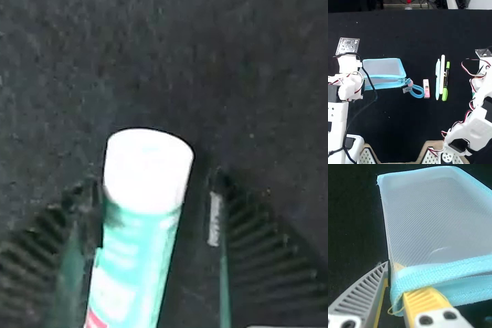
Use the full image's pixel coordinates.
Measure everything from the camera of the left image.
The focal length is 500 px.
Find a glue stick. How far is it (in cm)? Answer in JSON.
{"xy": [132, 254], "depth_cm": 12.3}
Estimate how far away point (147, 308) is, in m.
0.130
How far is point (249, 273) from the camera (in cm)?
9.6
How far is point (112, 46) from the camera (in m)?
0.114
